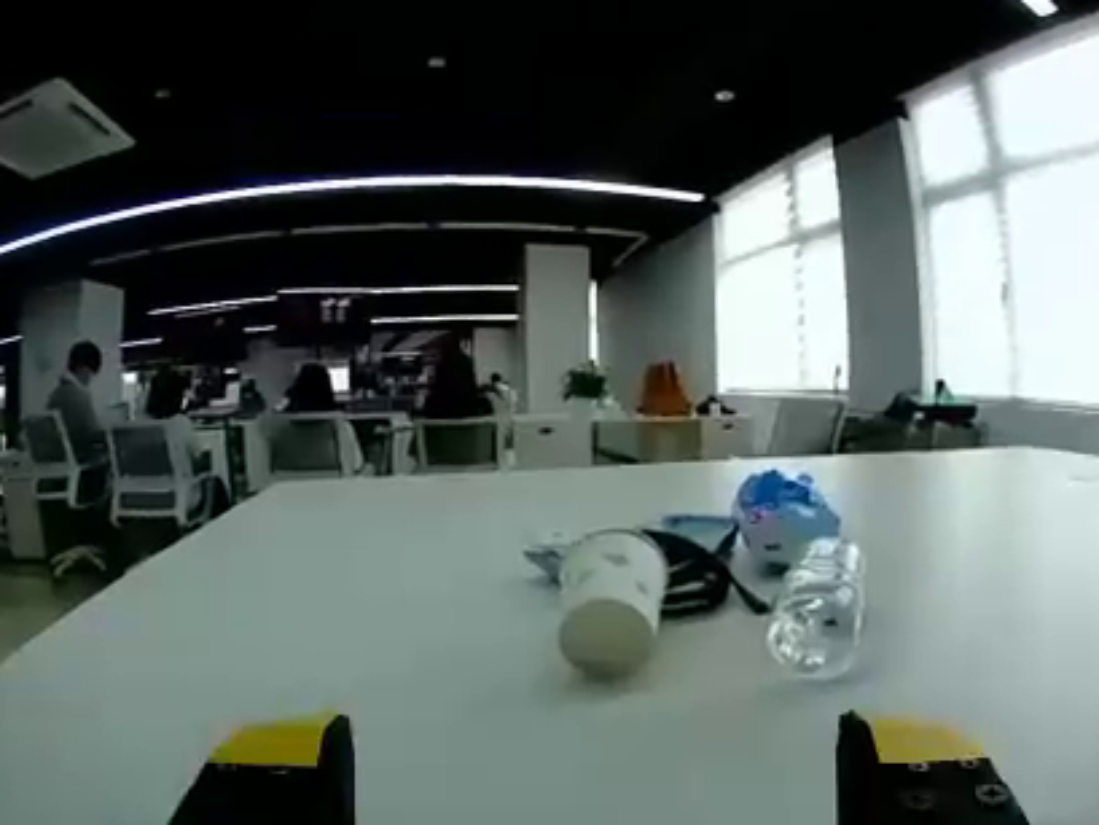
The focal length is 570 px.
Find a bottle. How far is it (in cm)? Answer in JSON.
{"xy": [818, 608], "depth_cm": 29.7}
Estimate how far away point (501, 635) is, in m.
0.38
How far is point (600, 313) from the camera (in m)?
5.87
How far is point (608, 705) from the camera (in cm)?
29.0
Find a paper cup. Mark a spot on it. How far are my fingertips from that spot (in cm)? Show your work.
Where the fingertips would meet: at (599, 677), depth ≈ 12.4 cm
Paper cup: at (613, 568), depth ≈ 33.9 cm
Ahead = object depth - fingertip depth = 33.9 - 12.4 = 21.5 cm
Right of the fingertips ≈ 0.4 cm
Down from the fingertips ≈ 1.6 cm
Total distance = sqrt(ahead^2 + right^2 + down^2) = sqrt(21.5^2 + 0.4^2 + 1.6^2) = 21.6 cm
